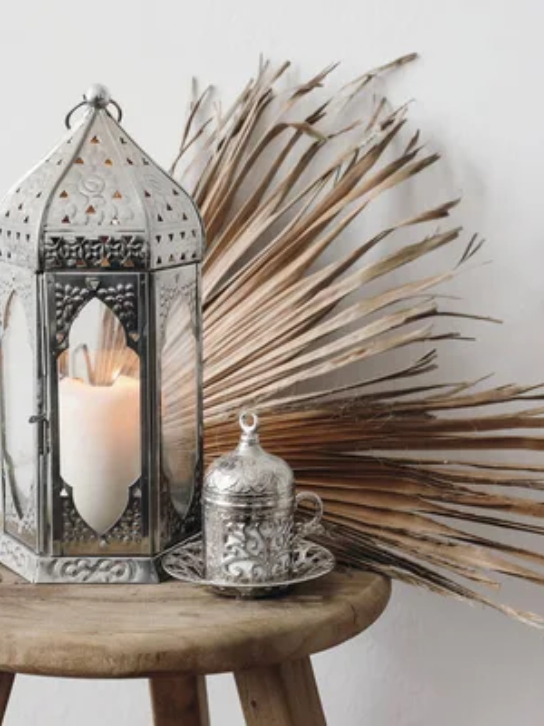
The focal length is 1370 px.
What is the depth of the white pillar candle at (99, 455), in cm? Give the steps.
Edge pixels: (96, 385), (100, 534)
Actual size ≈ 12.0 cm
Apparent size = √((100 − 96)² + (534 − 385)²) = 149 px
Distance from the camera = focal length × actual size / apparent size = 1370 × 12.0 / 149 = 110.3 cm
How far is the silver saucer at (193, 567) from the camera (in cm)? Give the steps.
Edge pixels: (161, 565), (335, 568)
Actual size ≈ 14.2 cm
Apparent size = √((335 − 161)² + (568 − 565)²) = 174 px
Distance from the camera = focal length × actual size / apparent size = 1370 × 14.2 / 174 = 111.8 cm
